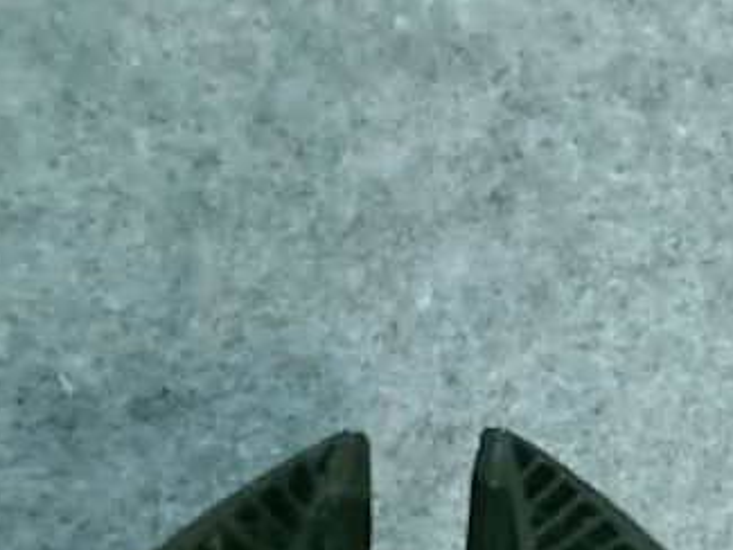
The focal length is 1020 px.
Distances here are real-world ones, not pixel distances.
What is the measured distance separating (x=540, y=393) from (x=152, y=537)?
0.06 m

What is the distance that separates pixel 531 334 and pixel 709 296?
3.4cm

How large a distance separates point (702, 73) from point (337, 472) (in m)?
0.10

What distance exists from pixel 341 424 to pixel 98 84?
0.205ft

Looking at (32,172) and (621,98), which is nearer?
(32,172)

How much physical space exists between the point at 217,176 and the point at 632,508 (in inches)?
3.37

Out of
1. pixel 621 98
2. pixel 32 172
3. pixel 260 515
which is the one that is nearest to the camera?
pixel 260 515

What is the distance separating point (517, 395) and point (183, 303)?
54 millimetres

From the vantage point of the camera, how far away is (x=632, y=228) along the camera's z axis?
0.17 meters

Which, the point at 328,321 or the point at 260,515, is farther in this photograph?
the point at 328,321

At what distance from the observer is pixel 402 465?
0.519 feet

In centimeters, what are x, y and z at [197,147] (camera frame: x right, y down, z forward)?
(-2.6, -1.9, 15.6)

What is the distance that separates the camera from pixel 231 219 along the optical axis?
0.16m

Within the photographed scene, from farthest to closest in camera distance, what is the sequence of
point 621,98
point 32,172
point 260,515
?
1. point 621,98
2. point 32,172
3. point 260,515

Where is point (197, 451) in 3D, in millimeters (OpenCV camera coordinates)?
(-25, 26, 152)

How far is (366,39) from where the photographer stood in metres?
0.16

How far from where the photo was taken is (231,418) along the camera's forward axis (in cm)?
15.3

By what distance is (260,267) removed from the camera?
0.16 meters

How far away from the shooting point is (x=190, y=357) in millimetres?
153

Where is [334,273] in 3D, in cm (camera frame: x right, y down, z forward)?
(-0.5, 0.0, 15.9)

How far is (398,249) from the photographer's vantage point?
0.530 feet

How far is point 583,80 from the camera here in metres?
0.17
